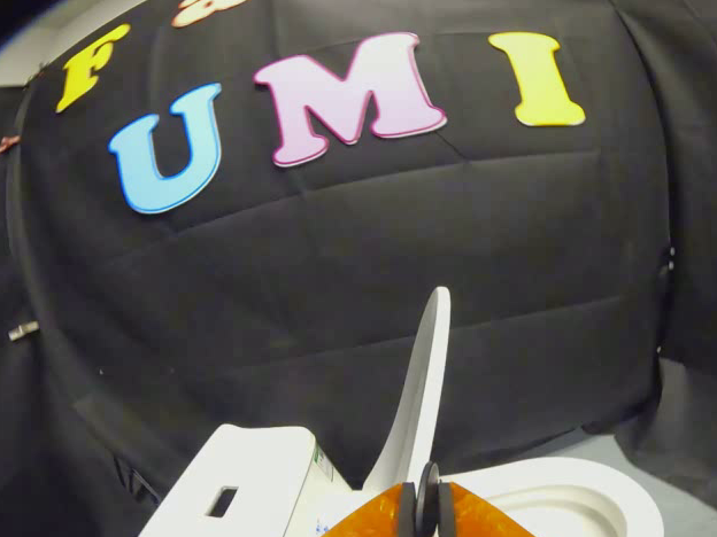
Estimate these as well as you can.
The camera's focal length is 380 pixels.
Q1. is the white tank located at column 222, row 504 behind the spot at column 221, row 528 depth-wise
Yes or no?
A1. Yes.

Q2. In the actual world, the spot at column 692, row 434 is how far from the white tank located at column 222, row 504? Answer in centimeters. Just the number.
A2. 112.4

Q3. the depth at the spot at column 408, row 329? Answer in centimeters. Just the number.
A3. 79.8

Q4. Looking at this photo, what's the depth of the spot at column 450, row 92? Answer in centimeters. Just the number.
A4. 69.3

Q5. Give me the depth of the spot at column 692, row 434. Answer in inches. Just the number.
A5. 24.3

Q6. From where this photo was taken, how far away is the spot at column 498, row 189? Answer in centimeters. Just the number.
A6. 71.9

